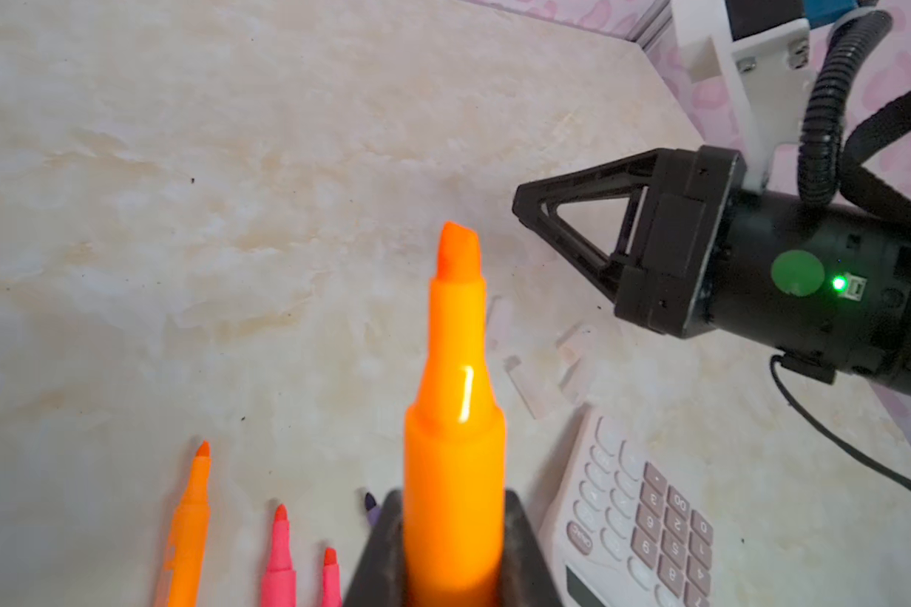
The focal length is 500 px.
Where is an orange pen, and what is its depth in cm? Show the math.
Location: (474, 499)
Edges: (405, 450), (504, 452)
Apparent span = √((504 − 405)² + (452 − 450)²) = 99 px
True span ≈ 1.5 cm
Depth = focal length × true span / apparent span = 500 × 1.5 / 99 = 7.6 cm
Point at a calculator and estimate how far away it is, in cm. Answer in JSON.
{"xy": [626, 533], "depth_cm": 30.0}
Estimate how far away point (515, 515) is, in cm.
8.4
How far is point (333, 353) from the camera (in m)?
0.30
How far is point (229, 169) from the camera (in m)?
0.33
